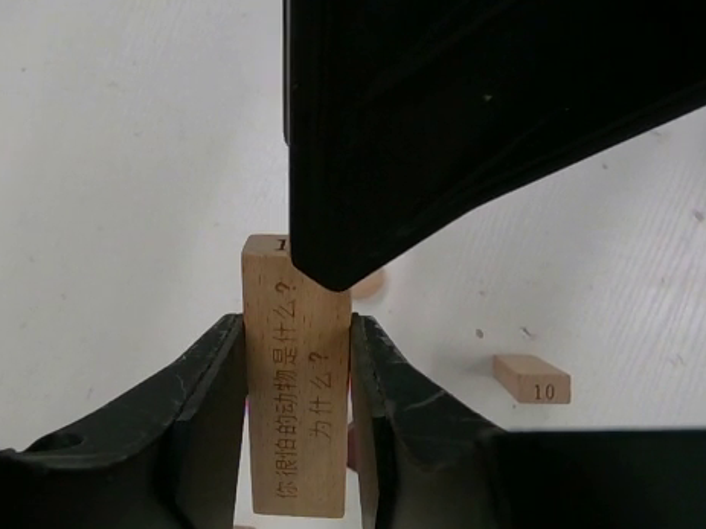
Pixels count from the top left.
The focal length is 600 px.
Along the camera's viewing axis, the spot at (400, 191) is 9.4 centimetres out.
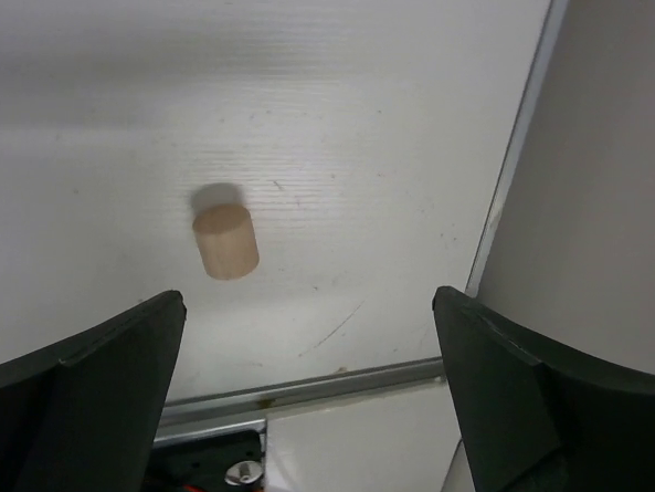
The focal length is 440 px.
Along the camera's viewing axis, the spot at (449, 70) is 23.2 centimetres out.
